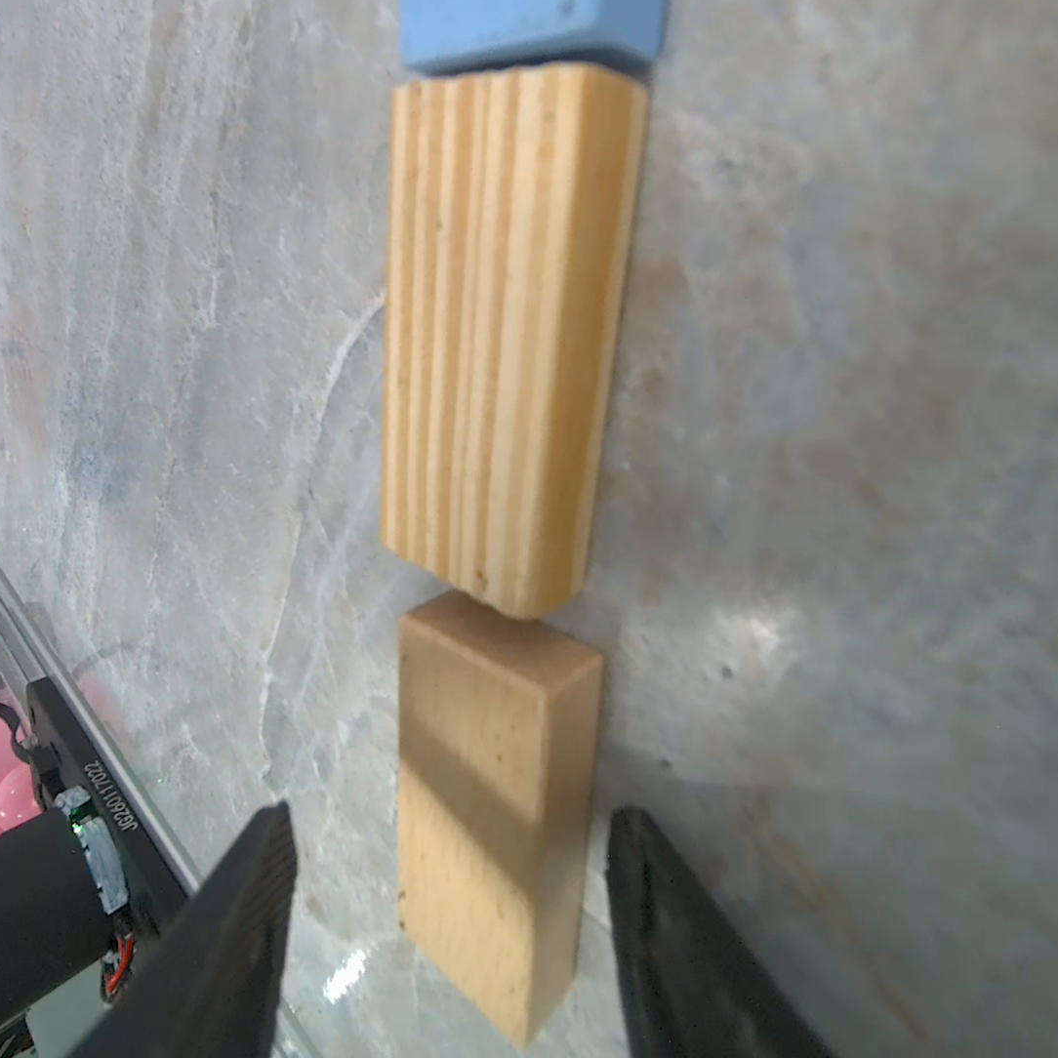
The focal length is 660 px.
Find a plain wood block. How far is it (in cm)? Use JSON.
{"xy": [496, 822], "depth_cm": 9.6}
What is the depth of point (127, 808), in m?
0.270
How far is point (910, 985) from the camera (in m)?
0.074
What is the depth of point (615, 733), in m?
0.096
